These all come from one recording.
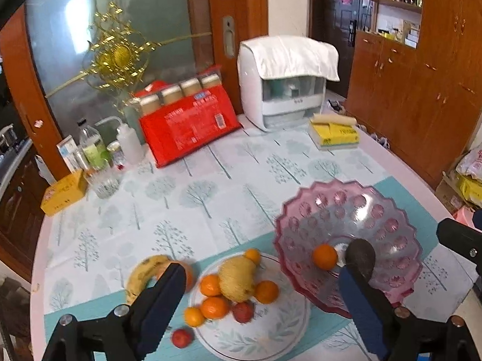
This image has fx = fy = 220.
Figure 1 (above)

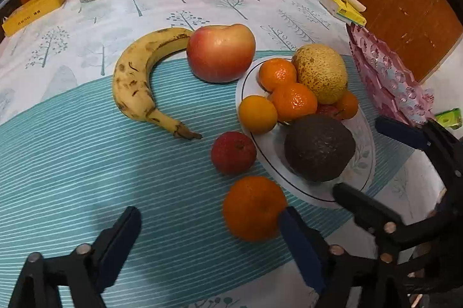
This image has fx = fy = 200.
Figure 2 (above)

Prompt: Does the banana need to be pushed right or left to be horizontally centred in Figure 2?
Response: Right.

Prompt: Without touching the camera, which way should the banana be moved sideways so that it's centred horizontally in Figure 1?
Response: Right.

